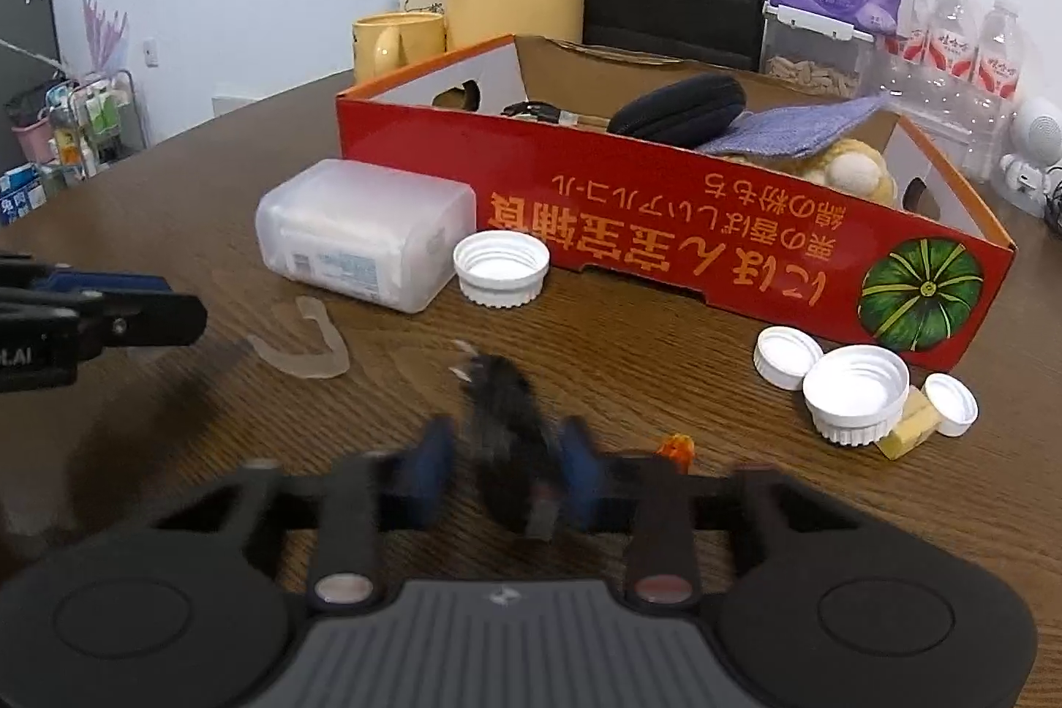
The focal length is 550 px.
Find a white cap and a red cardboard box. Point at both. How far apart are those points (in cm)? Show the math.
White cap: at (503, 269), depth ~ 22.9 cm
Red cardboard box: at (771, 246), depth ~ 20.2 cm
Difference across the image ~ 10.9 cm
Depth difference = 22.9 - 20.2 = 2.7 cm
Total distance = sqrt(difference across the image**2 + depth difference**2) = sqrt(10.9**2 + 2.7**2) = 11.2 cm
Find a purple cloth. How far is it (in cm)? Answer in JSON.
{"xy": [791, 130], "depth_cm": 20.8}
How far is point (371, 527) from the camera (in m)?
0.069
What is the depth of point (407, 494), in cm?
9.0
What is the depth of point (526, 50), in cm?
41.8
